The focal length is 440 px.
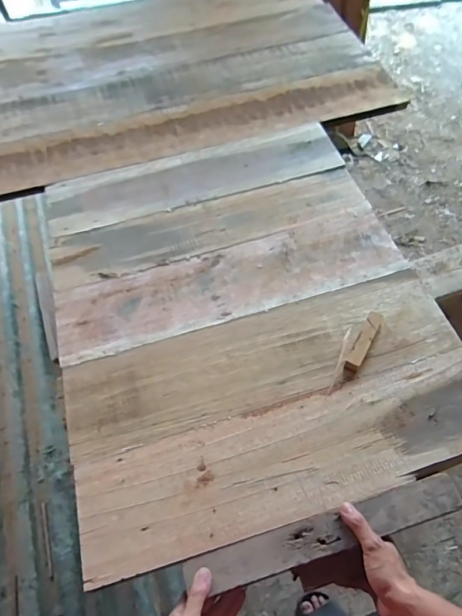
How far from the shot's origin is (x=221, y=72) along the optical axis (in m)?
1.316

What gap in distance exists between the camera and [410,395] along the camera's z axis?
2.227 feet

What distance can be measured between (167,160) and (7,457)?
3.216 ft

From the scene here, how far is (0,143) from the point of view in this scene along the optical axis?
1214mm

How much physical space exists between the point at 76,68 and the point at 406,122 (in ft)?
6.296

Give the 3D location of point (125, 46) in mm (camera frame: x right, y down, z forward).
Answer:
(-312, -784, 1497)

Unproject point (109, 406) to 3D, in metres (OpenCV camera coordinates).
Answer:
(-0.198, 0.165, 0.741)

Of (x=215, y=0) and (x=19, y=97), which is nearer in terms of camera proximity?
(x=19, y=97)

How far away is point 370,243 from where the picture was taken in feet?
2.921

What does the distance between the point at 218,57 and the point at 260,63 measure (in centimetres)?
13.0

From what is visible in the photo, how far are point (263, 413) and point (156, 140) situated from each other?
78.1 cm

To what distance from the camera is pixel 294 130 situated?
112.6 cm

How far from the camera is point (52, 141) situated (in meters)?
1.193

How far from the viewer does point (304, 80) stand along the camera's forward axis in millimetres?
1264

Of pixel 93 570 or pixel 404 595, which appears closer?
pixel 404 595

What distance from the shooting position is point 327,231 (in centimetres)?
92.5

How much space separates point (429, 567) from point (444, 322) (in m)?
0.971

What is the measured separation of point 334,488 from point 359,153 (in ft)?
7.472

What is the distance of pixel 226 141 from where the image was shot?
1.123 meters

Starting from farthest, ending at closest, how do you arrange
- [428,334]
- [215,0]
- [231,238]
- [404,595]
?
1. [215,0]
2. [231,238]
3. [428,334]
4. [404,595]

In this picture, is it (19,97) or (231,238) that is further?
(19,97)

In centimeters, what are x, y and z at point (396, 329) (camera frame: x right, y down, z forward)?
(29.2, 3.9, 75.7)

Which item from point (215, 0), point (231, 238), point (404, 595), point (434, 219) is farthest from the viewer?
point (434, 219)
